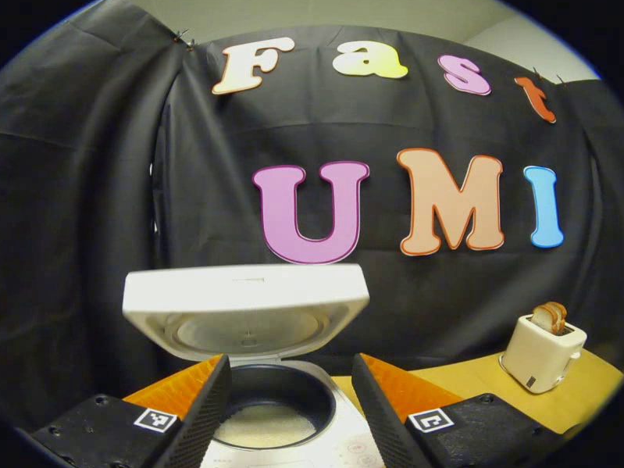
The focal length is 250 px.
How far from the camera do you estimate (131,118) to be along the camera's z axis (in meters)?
0.50

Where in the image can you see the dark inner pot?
(279, 402)

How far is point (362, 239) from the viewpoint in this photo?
0.64 metres

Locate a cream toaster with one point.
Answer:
(542, 351)

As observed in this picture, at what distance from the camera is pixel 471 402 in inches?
2.39

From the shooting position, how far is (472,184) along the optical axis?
58.7 cm

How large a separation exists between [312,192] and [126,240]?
0.51m

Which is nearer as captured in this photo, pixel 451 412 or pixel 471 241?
pixel 451 412

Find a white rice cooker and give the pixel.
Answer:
[294, 441]

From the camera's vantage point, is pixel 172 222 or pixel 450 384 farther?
pixel 172 222

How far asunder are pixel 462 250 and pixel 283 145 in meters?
0.60

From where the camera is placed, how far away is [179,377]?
3.82 inches

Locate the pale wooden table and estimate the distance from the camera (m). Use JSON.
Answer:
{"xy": [466, 387], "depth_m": 0.418}

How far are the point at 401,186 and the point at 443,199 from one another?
0.12 meters

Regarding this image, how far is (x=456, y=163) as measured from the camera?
23.96 inches

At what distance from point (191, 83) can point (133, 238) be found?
0.65 meters

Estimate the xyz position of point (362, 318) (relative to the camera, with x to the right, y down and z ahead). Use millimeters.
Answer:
(143, 262, 644)

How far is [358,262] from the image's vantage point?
641mm

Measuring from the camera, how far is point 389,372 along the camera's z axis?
113mm

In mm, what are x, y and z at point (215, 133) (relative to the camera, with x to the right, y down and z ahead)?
(-289, -355, 673)
